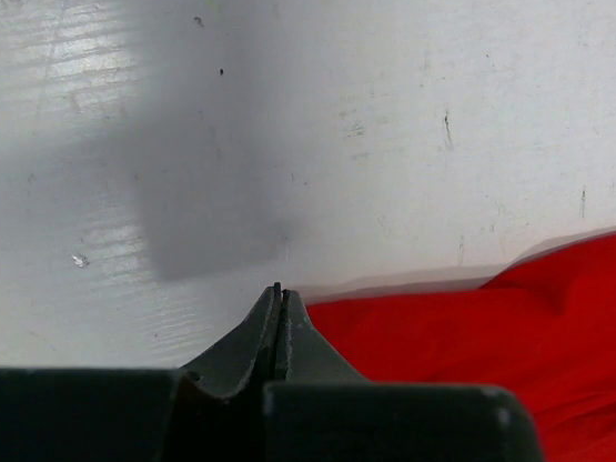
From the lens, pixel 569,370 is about 24.0 centimetres away.
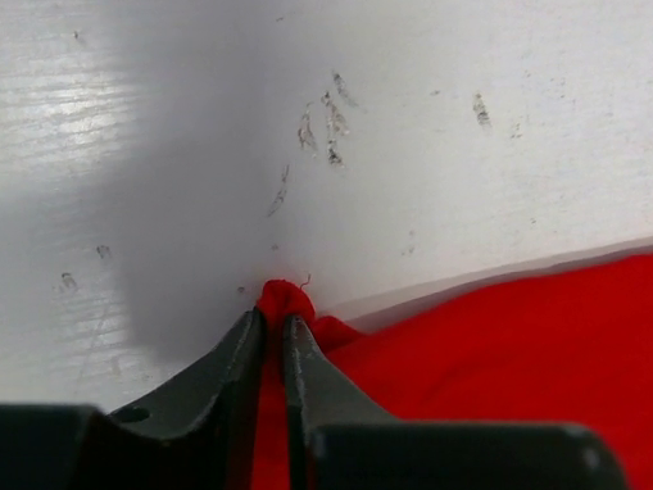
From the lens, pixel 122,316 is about 14.2 centimetres away.
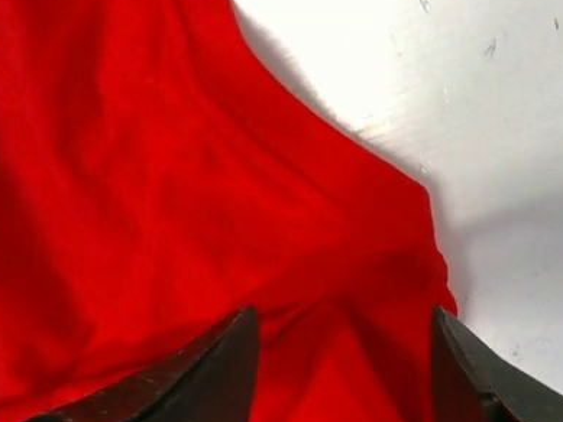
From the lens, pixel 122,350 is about 22.5 centimetres away.
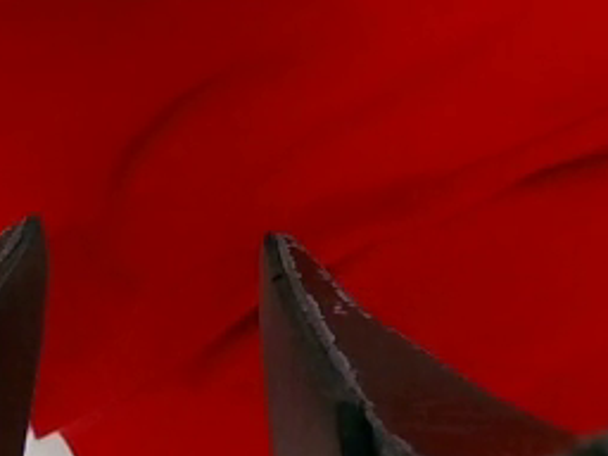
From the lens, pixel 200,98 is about 23.9 centimetres away.
